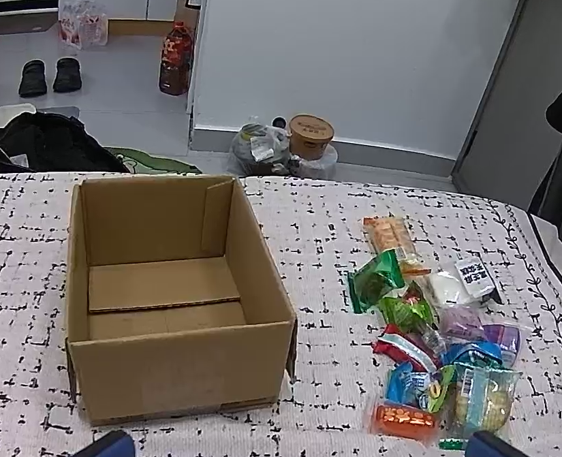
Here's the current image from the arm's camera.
z offset the spot at [51, 103] from the spot at [481, 357]:
1333 mm
farther from camera (the spot at [45, 107] vs the spot at [88, 428]):
The spot at [45, 107]
line length the spot at [253, 283] to the spot at [481, 357]:
208 mm
depth reading for the spot at [285, 69]:
1491 mm
the spot at [553, 246] camera depth:
604 mm
viewer distance to the spot at [253, 283]:
425 mm
straight-line distance the spot at [51, 103] to the spot at [553, 246]:
1738 mm
distance from the spot at [88, 428] to the spot at [45, 107]:
1666 mm
